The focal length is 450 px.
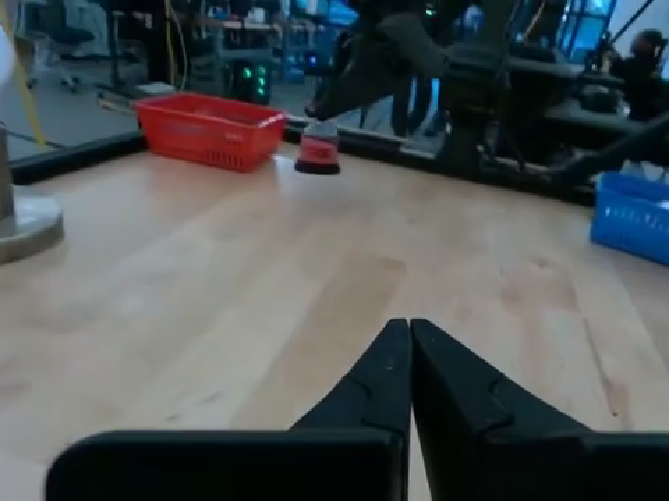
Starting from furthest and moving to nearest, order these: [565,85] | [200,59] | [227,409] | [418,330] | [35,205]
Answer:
[200,59] > [565,85] > [35,205] > [227,409] > [418,330]

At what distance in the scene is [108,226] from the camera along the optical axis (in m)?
0.376

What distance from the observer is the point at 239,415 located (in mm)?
218

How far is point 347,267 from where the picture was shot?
358mm

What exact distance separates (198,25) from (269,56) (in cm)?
77.8

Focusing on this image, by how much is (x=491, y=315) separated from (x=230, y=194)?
285 millimetres

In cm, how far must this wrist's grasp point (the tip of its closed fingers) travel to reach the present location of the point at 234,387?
15.0

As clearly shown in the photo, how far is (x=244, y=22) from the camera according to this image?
416.0 centimetres

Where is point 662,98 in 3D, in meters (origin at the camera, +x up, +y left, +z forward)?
(0.299, -0.641, 0.838)

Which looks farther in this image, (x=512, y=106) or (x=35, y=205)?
(x=512, y=106)

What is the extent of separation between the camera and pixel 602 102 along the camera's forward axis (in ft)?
3.032

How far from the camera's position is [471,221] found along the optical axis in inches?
18.86

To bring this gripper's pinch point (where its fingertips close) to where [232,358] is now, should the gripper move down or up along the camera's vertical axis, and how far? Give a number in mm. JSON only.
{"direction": "down", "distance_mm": 39}

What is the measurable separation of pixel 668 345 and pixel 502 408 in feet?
1.081

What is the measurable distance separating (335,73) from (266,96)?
4394 mm

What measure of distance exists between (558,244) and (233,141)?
0.368m

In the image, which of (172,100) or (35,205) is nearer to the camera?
(35,205)

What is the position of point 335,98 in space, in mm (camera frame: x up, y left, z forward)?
(138, -1, 410)

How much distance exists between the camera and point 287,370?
0.248 meters

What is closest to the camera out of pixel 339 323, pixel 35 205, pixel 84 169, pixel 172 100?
pixel 339 323

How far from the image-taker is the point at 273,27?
438.2cm

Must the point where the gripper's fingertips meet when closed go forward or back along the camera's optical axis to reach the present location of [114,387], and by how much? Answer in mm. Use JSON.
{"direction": "forward", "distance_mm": 117}

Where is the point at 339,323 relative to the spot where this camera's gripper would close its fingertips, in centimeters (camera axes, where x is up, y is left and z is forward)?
(-2.7, 1.4, 18.3)

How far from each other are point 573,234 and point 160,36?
13.510 ft

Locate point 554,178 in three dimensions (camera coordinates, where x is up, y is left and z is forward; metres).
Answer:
(0.096, -0.292, 0.583)

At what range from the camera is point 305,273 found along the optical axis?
1.128 feet

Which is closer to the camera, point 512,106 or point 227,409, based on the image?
point 227,409
